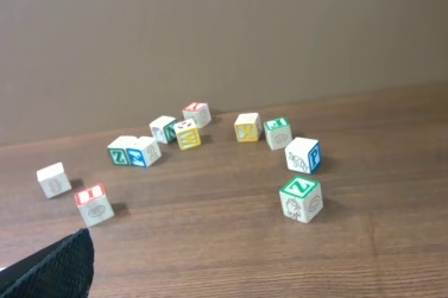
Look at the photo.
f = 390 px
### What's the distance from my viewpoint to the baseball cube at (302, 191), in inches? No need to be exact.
15 in

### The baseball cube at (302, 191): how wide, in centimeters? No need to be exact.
4 cm

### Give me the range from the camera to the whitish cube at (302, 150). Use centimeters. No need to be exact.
44 cm

